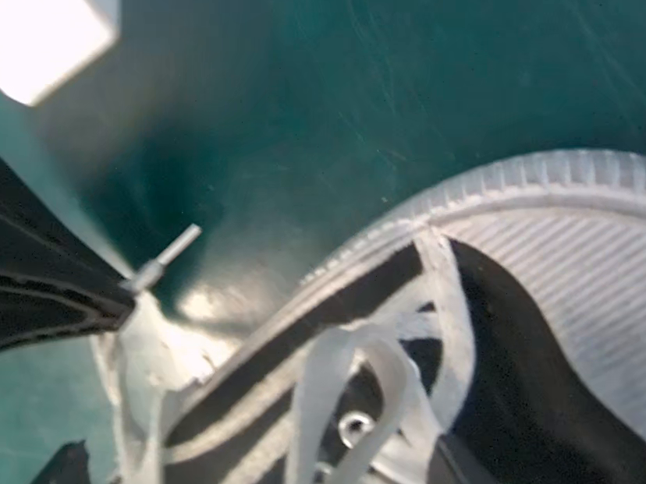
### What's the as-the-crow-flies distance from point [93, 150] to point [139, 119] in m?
0.026 m.

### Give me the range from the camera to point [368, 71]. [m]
0.170 m.

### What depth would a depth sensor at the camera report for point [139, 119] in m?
0.197 m.

